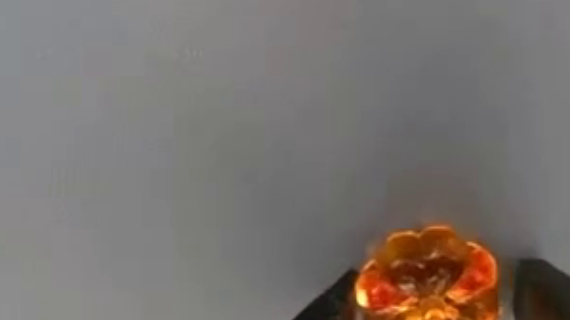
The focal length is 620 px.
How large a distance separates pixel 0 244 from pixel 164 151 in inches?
1.24

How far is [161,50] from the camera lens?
0.095m

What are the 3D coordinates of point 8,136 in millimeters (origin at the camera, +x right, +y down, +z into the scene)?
(-42, -4, 100)

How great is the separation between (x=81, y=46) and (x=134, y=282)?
1.53 inches

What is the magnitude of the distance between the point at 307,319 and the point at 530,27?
5.5 centimetres

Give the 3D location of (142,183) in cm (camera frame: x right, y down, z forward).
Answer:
(-2.2, 0.4, 10.1)

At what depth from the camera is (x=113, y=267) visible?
0.345 feet

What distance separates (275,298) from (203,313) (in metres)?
0.013

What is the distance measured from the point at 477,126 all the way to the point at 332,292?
3.5cm

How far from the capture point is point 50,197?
102mm

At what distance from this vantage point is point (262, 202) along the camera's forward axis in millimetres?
101

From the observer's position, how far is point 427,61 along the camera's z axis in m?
0.094

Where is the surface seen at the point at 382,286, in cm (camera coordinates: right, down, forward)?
(1.6, 2.0, 9.7)

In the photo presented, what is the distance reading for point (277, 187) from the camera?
0.100 m

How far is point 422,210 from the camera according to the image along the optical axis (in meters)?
0.100

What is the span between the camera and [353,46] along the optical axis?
0.094m

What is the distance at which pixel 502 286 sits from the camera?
10.2 cm
